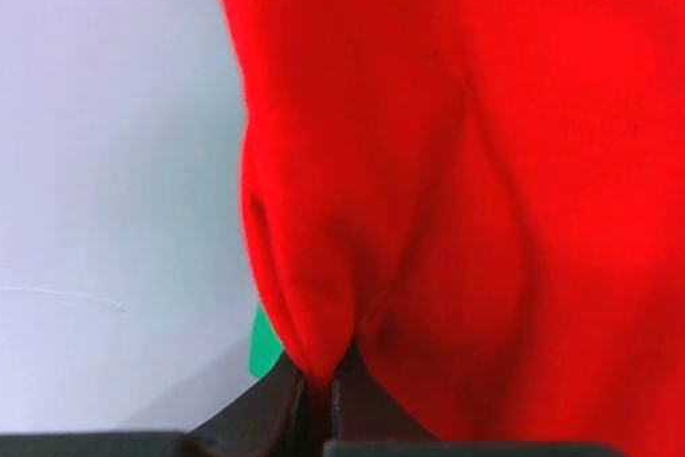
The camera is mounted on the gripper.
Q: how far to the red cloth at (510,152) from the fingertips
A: Approx. 7.5 centimeters
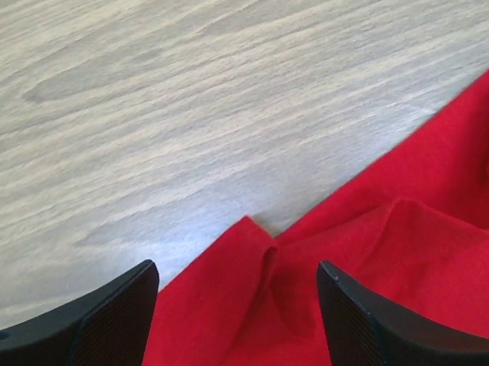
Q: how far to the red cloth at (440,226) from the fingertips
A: Approx. 10.4 centimeters
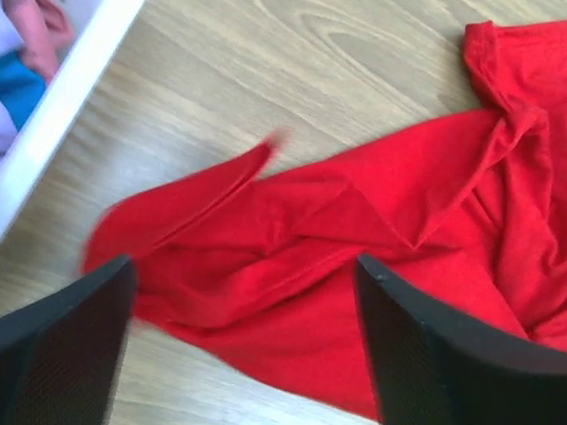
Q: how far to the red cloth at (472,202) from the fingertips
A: Approx. 25.7 centimeters
